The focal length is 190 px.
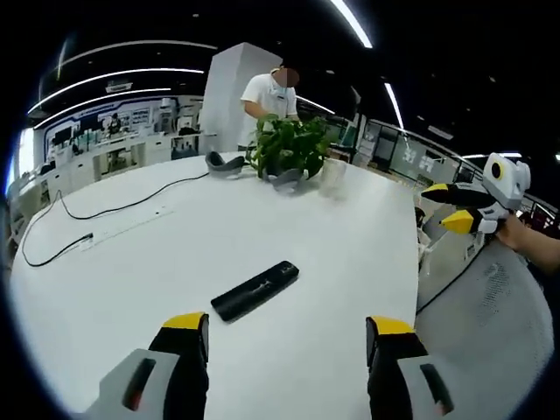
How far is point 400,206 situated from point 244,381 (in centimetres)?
92.1

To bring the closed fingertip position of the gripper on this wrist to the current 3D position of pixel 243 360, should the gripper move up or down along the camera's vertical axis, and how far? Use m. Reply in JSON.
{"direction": "down", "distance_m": 0.105}

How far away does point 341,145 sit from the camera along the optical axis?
1765mm

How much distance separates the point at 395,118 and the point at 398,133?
0.78 metres

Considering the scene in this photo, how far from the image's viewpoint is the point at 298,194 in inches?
25.08

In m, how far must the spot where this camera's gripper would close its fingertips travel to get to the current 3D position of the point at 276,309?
0.14

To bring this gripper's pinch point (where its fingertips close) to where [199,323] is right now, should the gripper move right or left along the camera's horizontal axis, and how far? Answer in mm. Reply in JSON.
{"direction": "left", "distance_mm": 47}

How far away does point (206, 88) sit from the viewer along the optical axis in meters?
2.39

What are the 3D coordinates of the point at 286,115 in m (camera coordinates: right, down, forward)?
(-0.030, -0.933, 1.357)

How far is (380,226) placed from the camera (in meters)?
0.54

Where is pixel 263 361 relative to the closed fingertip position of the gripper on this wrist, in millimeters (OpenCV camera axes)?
(-28, 107, 47)

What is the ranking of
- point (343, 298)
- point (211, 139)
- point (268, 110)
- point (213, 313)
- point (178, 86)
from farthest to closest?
point (178, 86)
point (211, 139)
point (268, 110)
point (343, 298)
point (213, 313)

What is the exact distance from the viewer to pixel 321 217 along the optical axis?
0.51m

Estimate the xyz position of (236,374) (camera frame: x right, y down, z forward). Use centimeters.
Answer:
(-5.9, 16.5, 14.9)

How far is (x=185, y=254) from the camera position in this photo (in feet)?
0.97

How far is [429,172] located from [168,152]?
659.9 centimetres

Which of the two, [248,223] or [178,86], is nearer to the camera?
[248,223]

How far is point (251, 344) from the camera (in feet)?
0.62

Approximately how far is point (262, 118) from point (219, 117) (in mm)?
2315

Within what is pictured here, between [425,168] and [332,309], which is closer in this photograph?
[332,309]

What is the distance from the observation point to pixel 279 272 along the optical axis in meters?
0.29

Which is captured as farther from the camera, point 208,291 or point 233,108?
point 233,108

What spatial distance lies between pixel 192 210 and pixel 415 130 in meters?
6.15

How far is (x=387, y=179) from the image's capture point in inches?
52.65

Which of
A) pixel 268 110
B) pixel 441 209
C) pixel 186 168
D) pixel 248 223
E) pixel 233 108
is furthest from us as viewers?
pixel 233 108

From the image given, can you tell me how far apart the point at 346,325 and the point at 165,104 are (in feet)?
16.12

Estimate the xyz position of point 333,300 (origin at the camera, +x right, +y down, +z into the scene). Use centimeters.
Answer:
(6.9, 11.8, 27.2)
